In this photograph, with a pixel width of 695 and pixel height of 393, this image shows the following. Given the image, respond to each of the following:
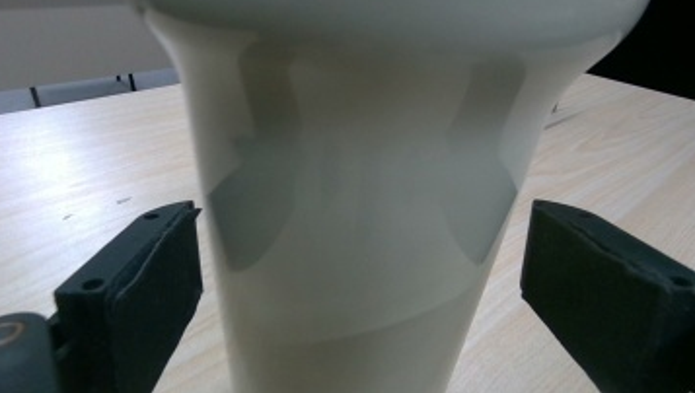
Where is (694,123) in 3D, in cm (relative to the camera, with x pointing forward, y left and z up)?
(47.4, -37.8, 8.0)

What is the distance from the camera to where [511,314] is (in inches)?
8.42

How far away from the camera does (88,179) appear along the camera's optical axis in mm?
287

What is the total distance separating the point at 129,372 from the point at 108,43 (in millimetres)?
1624

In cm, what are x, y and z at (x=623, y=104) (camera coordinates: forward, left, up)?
(51.7, -33.1, 11.1)

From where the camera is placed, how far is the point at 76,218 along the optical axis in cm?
25.1

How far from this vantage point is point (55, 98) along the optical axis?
2.047 meters

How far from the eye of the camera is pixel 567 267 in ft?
0.282

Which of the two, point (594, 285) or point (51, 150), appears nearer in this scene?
point (594, 285)

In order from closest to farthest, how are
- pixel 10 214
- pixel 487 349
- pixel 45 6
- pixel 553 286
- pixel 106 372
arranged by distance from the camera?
pixel 106 372 → pixel 553 286 → pixel 487 349 → pixel 10 214 → pixel 45 6

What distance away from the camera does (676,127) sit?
45.8cm

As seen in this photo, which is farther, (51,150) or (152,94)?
(152,94)

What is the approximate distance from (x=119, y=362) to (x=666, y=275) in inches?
3.43

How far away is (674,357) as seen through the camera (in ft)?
0.221

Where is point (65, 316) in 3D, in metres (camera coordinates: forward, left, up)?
(0.062, 0.043, -0.018)

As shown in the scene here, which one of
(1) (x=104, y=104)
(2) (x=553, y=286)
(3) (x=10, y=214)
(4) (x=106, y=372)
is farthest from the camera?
(1) (x=104, y=104)

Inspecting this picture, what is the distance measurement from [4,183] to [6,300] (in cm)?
12.2

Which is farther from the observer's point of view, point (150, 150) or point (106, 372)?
point (150, 150)

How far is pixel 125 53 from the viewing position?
1.437 metres

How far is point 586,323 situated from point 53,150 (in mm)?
367

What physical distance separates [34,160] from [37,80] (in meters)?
1.292

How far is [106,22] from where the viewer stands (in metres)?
1.356
